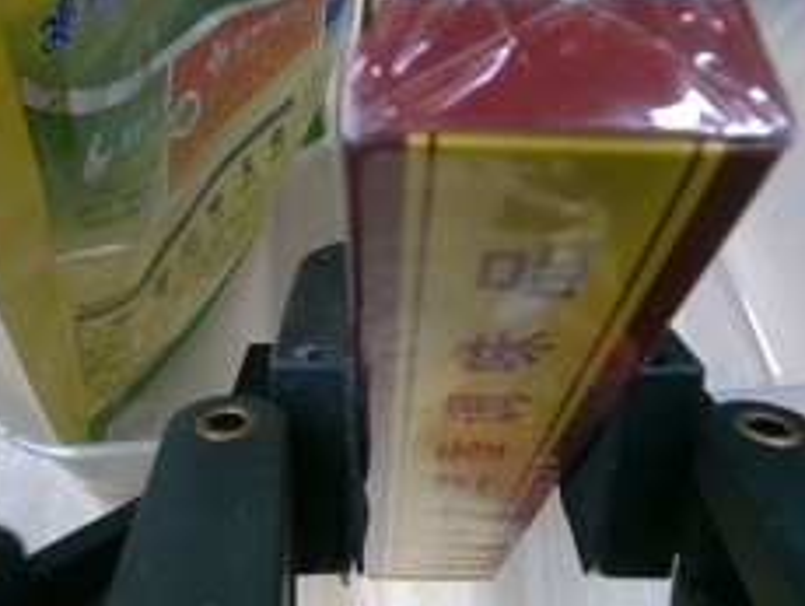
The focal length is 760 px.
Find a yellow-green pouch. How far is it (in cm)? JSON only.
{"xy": [145, 89], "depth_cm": 11.8}
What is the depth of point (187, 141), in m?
0.145
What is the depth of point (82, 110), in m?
0.101
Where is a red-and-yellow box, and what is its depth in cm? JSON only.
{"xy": [547, 260], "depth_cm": 5.2}
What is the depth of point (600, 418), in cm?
7.2
